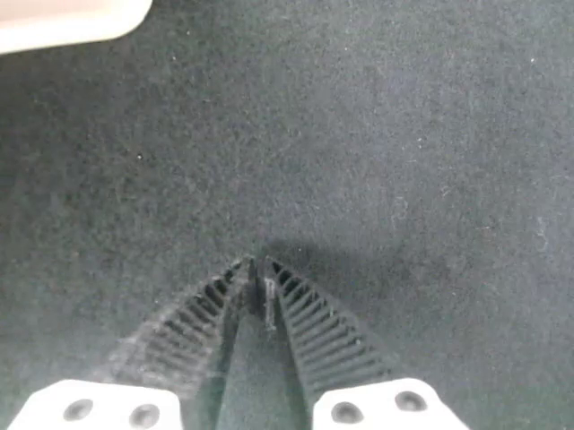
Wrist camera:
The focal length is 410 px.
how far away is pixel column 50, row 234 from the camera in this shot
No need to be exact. ~5 inches
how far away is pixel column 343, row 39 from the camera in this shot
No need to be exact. ~6 inches
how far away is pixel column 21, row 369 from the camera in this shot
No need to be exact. ~5 inches
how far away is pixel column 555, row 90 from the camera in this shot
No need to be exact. ~6 inches
